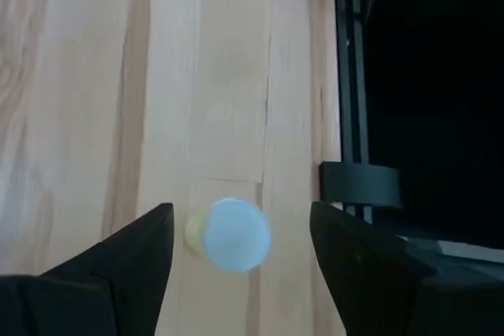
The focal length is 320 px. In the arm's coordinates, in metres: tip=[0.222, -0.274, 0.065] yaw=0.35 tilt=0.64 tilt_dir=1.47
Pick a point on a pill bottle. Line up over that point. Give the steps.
Pill bottle: at (233, 236)
Where the gripper would land: (233, 219)
Gap right in the image ≈ 0.000 m
Gap up in the image ≈ -0.006 m
Image right, in the arm's axes = (cos(yaw), sin(yaw)) = (cos(0.35), sin(0.35)) = (0.939, 0.343)
Image up, in the arm's axes = (-sin(yaw), cos(yaw)) = (-0.343, 0.939)
Move = gap right × image right + gap up × image up = 0.000 × (0.939, 0.343) + (-0.006) × (-0.343, 0.939) = (0.002, -0.006) m
Target = tip + move = (0.222, -0.274) + (0.002, -0.006) = (0.224, -0.280) m
Distance to move = √(0.002² + (-0.006)²) = 0.006 m
Lined up before the move (within 0.02 m)? 0.006 < 0.02, so yes
